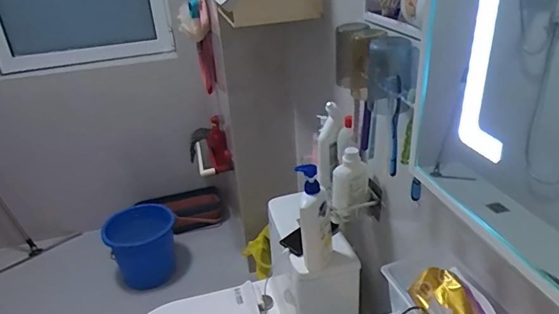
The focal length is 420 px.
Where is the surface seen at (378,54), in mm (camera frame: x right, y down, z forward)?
(157, -162, 669)

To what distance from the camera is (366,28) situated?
0.788 m

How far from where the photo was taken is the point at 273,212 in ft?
4.482

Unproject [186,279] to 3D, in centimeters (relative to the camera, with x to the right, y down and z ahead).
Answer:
(-47.9, 63.3, 218.7)

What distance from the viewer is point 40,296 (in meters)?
1.901

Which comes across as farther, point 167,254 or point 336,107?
point 167,254

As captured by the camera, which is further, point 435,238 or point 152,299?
point 152,299

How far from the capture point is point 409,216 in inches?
42.84

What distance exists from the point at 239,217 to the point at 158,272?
19.66 inches

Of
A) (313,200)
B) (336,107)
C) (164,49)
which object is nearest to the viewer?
(313,200)

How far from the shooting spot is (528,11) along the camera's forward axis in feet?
6.824

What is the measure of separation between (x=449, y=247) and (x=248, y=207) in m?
1.563

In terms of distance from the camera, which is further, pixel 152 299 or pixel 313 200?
pixel 152 299

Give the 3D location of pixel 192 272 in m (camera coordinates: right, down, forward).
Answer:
(-0.464, 0.616, 2.257)

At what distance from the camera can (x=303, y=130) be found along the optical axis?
82.99 inches

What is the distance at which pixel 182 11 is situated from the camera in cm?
178.9

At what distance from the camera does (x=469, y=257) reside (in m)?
0.786

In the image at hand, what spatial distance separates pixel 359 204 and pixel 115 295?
1.442m

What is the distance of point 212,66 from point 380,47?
135.4cm

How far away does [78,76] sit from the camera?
1896 millimetres

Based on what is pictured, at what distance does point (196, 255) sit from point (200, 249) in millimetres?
40

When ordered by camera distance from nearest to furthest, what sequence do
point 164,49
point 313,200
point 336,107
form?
point 313,200, point 336,107, point 164,49

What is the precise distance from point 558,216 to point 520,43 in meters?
0.988
